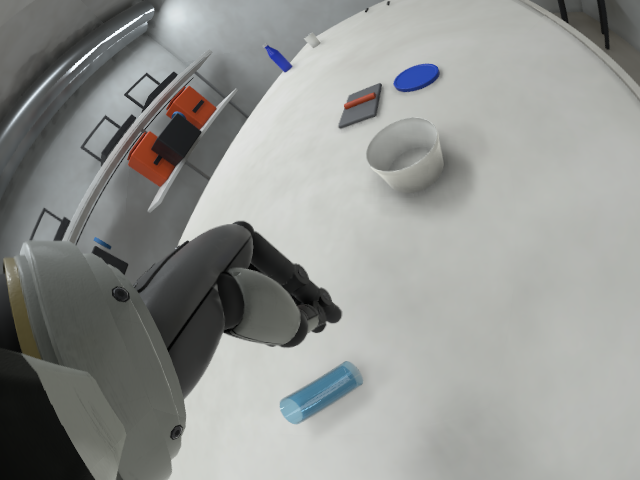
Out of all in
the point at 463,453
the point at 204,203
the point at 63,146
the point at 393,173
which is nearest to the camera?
the point at 463,453

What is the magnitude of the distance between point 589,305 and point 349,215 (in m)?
0.315

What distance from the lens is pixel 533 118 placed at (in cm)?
21.7

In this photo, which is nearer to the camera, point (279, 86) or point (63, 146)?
point (279, 86)

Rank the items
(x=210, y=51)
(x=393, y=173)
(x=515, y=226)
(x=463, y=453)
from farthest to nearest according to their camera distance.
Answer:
(x=210, y=51) → (x=393, y=173) → (x=515, y=226) → (x=463, y=453)

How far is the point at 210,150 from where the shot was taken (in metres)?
3.372

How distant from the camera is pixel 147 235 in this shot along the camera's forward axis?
2.639 meters

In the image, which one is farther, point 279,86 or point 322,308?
point 279,86

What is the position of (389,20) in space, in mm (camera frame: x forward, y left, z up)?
(740, -297, 939)

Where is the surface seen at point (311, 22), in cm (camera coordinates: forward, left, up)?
(213.8, 10.0, 256.3)

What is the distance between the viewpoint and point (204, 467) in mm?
274

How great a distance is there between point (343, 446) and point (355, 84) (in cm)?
72.6

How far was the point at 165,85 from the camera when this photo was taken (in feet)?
7.012

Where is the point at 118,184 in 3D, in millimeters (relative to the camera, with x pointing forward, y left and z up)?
(2329, 2510, 691)

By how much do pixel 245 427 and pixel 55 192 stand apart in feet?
11.063

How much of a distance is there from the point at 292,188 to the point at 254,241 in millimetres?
382

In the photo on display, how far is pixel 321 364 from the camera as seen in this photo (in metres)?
0.264

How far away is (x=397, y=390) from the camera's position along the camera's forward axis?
199mm

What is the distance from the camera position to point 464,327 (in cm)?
19.0

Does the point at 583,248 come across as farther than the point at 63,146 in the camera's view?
No

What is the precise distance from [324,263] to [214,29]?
3.800 m

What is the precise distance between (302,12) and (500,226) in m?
3.218

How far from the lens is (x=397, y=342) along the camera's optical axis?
22.5cm
